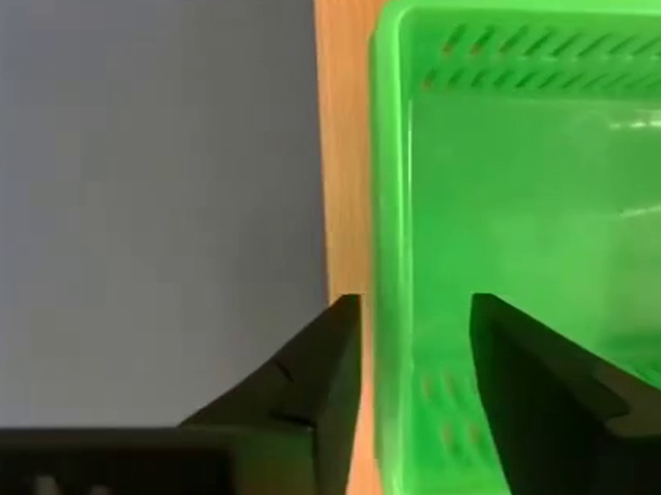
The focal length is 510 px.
What's the distance from my viewpoint to the surface at (447,104)?
a) 0.088 meters
b) 0.169 meters

b)

Say which is more distant from the camera: the surface at (593,60) or the surface at (341,446).
a) the surface at (341,446)
b) the surface at (593,60)

b)

Depth of the surface at (232,122) from the viewer?
a) 0.213 meters
b) 0.119 meters
c) 0.381 meters

a)

Camera-to-surface at (65,196) range?
a) 0.214 meters
b) 0.337 meters

a)

What's the distance from my viewpoint to the surface at (82,248)?
a) 0.216 meters
b) 1.021 meters
c) 0.469 meters

a)

How far from the camera would you say the surface at (33,342) is?
a) 0.149 meters
b) 0.319 meters
c) 0.218 meters
d) 0.466 meters

c)

How far is the surface at (82,248) from the surface at (232,122)?
a) 0.079 meters
b) 0.038 meters

a)

